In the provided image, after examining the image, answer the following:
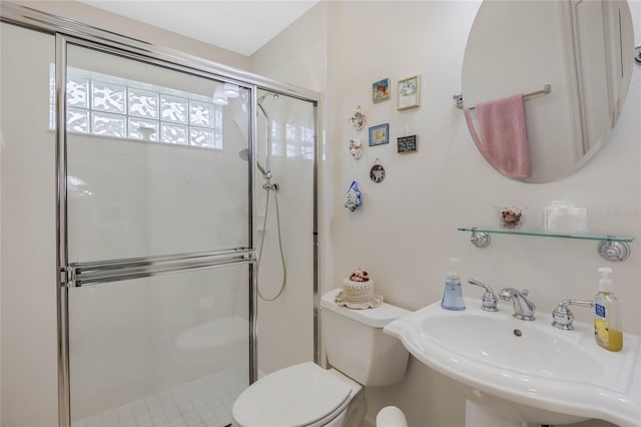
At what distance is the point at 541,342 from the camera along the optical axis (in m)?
0.91

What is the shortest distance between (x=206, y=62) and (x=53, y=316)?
5.16 ft

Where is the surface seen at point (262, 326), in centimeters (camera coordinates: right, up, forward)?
(-34, -67, 181)

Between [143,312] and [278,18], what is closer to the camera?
[143,312]

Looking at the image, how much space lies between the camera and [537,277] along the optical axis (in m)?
1.03

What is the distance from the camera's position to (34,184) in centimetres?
157

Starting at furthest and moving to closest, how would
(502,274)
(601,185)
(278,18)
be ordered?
(278,18), (502,274), (601,185)

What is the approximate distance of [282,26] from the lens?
211 cm

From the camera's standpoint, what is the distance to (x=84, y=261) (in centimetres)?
130

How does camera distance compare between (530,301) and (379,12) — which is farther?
(379,12)

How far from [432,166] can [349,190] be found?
1.62ft

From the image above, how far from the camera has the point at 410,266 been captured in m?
1.40

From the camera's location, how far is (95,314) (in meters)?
1.44

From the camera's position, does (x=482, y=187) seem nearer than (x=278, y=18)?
Yes

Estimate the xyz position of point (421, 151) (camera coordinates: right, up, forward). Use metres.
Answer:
(0.45, 0.27, 1.35)

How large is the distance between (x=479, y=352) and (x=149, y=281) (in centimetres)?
147

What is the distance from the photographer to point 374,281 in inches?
61.6

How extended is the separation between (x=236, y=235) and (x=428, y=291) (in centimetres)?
102

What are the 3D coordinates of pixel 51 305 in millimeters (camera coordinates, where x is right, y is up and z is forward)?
(-1446, -493, 1633)

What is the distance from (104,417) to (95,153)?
126cm

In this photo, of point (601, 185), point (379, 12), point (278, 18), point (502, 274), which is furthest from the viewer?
point (278, 18)

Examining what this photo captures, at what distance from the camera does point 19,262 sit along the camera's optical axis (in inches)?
60.5

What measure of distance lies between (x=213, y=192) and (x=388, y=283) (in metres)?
1.02
